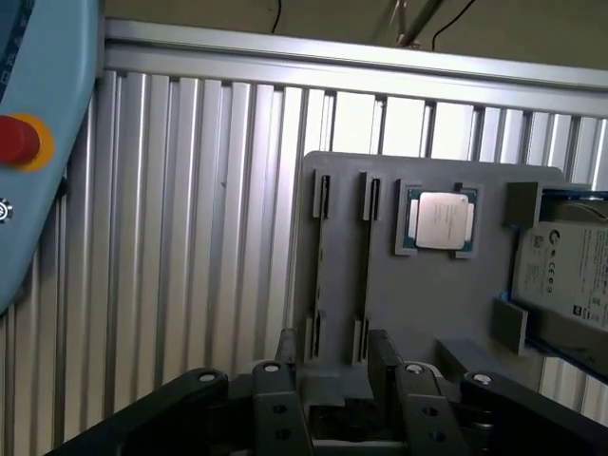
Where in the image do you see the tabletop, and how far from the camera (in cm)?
[190,238], 29.9 cm

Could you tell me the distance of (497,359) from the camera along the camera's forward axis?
305mm

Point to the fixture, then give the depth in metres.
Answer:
[427,304], 0.299 metres

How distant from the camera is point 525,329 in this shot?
0.28 metres

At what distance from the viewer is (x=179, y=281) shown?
300 millimetres

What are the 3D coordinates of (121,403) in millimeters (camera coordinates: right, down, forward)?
(-150, 141, 306)

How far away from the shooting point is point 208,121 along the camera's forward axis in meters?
0.29

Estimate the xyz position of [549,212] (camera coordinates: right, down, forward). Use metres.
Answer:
(0.171, -0.014, 0.258)

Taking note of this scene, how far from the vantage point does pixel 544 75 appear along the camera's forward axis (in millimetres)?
294

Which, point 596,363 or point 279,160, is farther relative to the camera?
point 279,160

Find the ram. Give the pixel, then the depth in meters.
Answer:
(368,271), 0.288 meters

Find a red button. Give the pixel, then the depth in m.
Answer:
(20, 142), 0.226 m

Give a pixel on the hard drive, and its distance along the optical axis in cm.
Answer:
(570,271), 23.6 cm

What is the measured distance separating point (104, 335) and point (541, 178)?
14.68 inches

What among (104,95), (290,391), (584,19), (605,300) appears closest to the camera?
(290,391)

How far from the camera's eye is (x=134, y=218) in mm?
294

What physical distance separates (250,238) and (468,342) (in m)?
0.19

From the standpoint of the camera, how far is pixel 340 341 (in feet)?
0.98

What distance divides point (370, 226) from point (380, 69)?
12.4 cm

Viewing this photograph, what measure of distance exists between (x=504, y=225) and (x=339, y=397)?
18.5 centimetres

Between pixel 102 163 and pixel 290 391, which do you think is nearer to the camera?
pixel 290 391

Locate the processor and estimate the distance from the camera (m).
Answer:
(439, 220), 0.279 m

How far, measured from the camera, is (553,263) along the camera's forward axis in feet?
0.82
